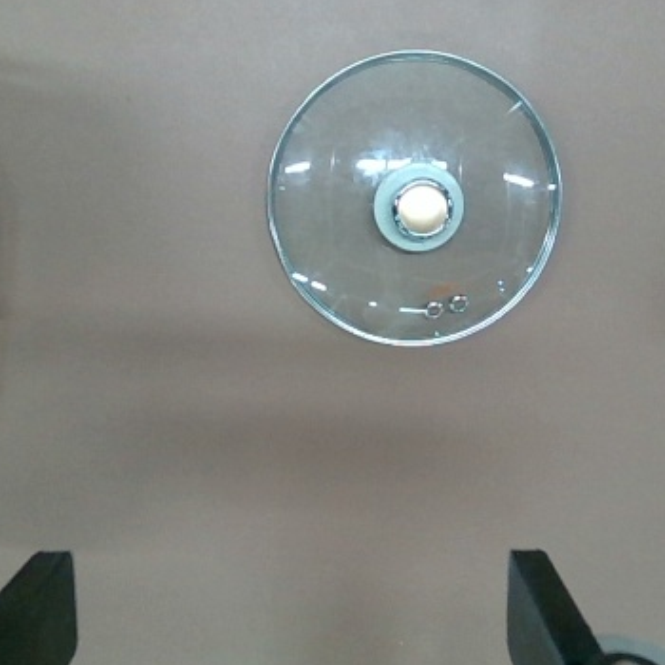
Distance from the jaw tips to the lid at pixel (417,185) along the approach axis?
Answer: 428 mm ahead.
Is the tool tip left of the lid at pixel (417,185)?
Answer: Yes
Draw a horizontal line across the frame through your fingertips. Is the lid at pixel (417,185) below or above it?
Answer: The lid at pixel (417,185) appears above the fingertips in the frame.
